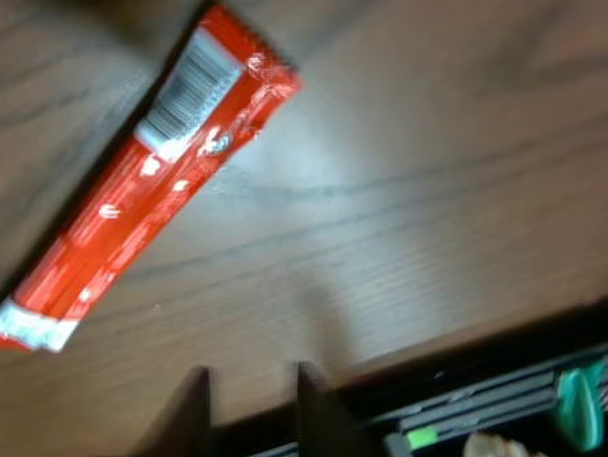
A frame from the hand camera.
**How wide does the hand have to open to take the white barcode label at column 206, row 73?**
0.6 inches

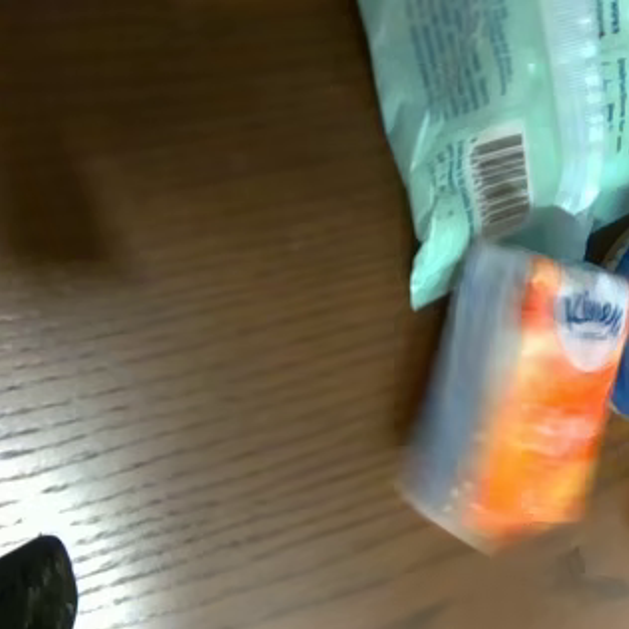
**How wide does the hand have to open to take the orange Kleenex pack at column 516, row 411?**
1.9 inches

